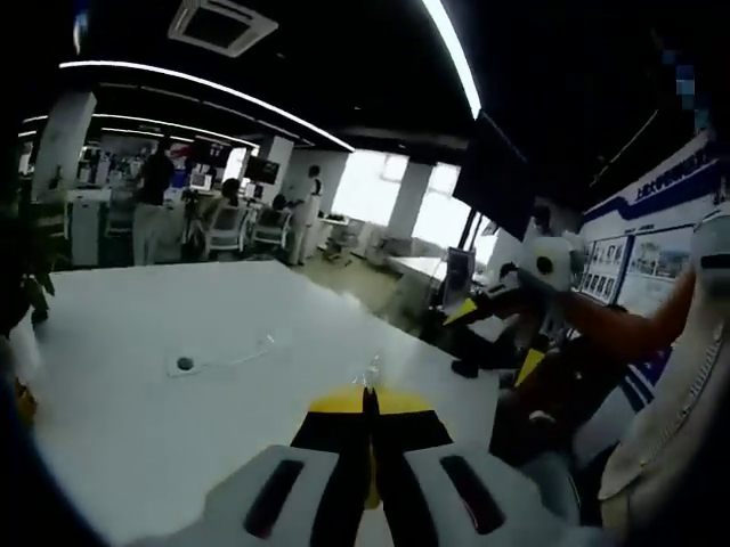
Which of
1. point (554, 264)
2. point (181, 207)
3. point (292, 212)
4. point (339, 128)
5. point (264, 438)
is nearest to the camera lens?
point (554, 264)

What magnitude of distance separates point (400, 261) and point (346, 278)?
1.622 meters

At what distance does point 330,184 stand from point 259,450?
6154 mm

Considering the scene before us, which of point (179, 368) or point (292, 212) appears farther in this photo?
point (292, 212)

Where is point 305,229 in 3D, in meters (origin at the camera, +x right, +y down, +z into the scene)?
(-0.989, -0.675, 3.553)

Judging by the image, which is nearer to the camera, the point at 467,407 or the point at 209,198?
the point at 467,407

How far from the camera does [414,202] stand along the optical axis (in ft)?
16.166

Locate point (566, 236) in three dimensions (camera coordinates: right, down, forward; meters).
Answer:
(0.251, -0.048, 0.231)

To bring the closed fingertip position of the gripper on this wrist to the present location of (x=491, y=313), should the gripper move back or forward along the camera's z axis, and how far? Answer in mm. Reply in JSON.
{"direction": "forward", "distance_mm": 150}

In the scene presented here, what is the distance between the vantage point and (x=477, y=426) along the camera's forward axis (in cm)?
46.1

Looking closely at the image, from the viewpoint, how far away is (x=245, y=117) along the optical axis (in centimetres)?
424.6

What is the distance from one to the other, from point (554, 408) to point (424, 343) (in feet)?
2.325

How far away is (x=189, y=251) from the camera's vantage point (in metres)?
2.574

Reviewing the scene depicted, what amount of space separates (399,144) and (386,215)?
5.366 ft

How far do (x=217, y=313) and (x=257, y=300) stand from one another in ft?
0.596

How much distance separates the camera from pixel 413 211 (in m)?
4.943

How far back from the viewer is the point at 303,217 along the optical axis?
3.439m

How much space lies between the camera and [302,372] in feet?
1.698

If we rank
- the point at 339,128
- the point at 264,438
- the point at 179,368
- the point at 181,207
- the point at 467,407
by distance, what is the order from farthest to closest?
the point at 339,128 > the point at 181,207 > the point at 467,407 > the point at 179,368 > the point at 264,438

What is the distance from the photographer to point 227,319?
59.8 centimetres

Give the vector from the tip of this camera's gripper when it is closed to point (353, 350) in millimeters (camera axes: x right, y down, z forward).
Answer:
(-47, 171, 550)

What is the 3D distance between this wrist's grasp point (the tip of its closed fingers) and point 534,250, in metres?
0.242

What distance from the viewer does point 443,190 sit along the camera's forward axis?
15.306 feet

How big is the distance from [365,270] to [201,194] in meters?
3.284

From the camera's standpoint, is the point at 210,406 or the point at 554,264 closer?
the point at 554,264

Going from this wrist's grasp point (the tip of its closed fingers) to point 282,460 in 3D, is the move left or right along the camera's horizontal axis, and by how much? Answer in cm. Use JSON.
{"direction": "left", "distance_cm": 2.2}

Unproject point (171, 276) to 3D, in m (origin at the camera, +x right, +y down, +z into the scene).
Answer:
(-0.736, 0.009, 0.673)
